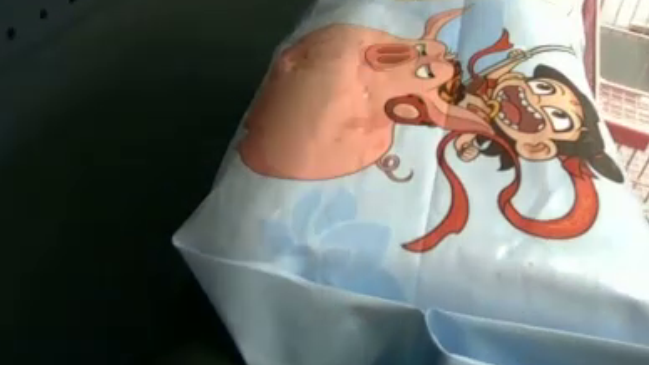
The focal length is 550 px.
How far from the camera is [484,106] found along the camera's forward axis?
93 mm

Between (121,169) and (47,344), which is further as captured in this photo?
(121,169)

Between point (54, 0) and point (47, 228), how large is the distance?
15.1 centimetres

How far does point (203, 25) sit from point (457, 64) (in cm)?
29.0

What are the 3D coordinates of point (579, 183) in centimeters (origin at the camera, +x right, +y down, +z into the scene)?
(3.9, 0.0, 8.0)

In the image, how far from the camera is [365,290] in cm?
7.5

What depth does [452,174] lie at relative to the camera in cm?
8.5

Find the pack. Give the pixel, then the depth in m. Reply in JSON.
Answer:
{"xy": [439, 156], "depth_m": 0.087}

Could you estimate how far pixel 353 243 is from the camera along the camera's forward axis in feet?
0.25

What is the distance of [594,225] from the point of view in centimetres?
7.6

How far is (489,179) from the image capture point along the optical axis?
83mm

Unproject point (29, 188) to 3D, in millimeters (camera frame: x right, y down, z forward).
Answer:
(-124, 2, 249)

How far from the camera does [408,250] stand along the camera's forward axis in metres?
0.08

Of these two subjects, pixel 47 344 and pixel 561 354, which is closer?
pixel 561 354

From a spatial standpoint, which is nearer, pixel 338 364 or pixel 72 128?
pixel 338 364

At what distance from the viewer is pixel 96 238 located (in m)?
0.23

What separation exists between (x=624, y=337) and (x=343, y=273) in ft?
0.12

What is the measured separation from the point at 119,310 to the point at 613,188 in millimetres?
184
